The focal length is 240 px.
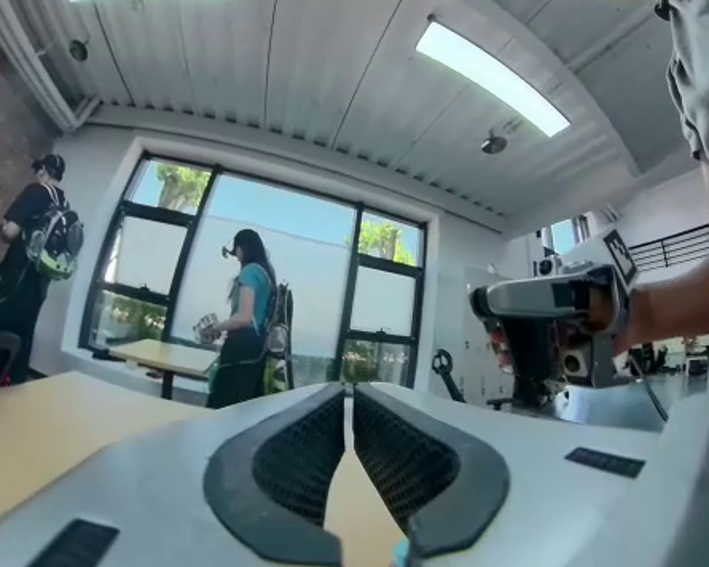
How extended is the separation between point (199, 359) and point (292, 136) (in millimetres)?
2190

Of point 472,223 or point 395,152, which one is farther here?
point 472,223

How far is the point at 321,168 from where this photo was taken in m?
2.34

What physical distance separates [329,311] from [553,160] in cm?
283.4

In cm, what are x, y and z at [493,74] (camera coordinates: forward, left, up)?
(96.8, -79.8, 116.8)

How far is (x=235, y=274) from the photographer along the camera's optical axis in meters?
2.25

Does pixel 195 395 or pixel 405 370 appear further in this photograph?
pixel 405 370

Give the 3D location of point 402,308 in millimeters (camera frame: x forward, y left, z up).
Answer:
(2844, -570, -298)

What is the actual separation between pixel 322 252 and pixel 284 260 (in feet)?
1.41

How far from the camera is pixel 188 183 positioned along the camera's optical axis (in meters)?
2.17

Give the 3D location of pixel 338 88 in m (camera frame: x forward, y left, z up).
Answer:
(1.563, 0.119, 1.547)

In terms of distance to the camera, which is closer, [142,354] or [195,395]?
[142,354]

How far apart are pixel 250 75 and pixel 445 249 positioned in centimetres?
268.4

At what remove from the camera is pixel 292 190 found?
8.395ft

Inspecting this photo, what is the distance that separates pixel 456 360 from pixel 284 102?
2.82 m

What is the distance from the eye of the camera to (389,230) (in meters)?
2.94

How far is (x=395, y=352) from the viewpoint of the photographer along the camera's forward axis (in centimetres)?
276.3

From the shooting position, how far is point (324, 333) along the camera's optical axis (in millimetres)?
2502

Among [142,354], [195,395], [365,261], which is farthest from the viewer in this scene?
[365,261]

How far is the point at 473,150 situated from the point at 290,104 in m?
1.78

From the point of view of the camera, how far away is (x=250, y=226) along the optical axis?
236.5cm

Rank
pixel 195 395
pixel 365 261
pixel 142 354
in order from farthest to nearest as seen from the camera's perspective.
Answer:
pixel 365 261 > pixel 195 395 > pixel 142 354

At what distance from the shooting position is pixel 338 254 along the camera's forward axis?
2.67 metres
